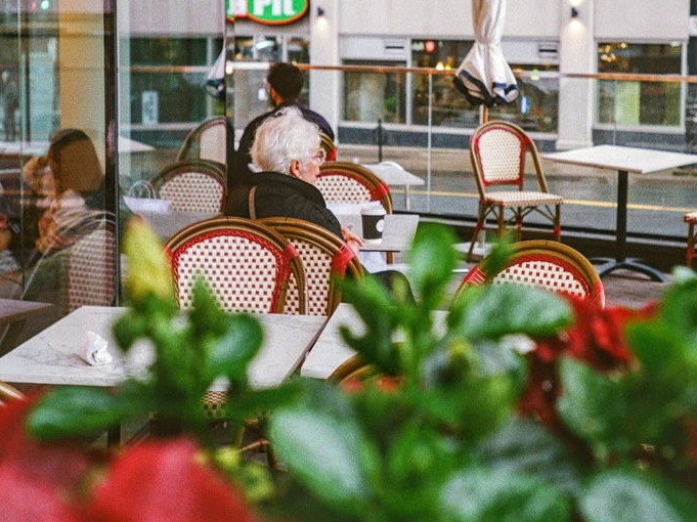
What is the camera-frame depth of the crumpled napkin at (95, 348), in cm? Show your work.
Opposite edges: (93, 331), (93, 366)
Physical size across the line of sight ~ 7.5 cm
Apparent size = 366 - 331 = 35 px
Focal length ~ 1140 px
Distance from the camera = focal length * physical size / apparent size = 1140 * 7.5 / 35 = 244.3 cm
